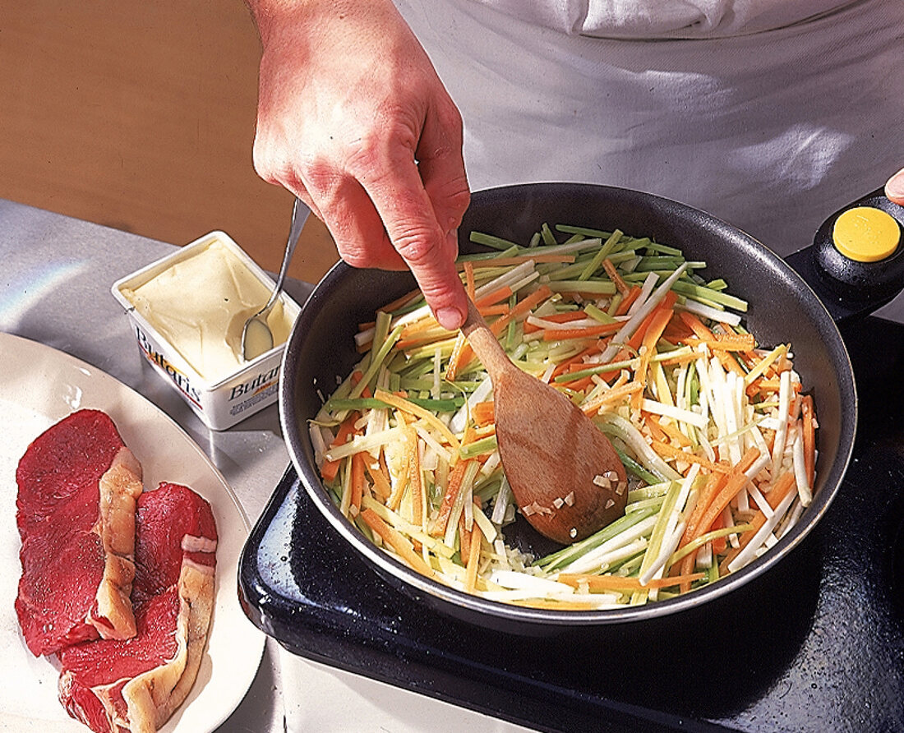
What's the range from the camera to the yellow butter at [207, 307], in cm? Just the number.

85

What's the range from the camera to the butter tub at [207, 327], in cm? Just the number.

84

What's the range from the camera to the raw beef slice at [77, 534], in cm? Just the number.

78

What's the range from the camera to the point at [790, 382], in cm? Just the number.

68

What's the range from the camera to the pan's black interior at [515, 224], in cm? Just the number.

73

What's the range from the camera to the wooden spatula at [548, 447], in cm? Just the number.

65

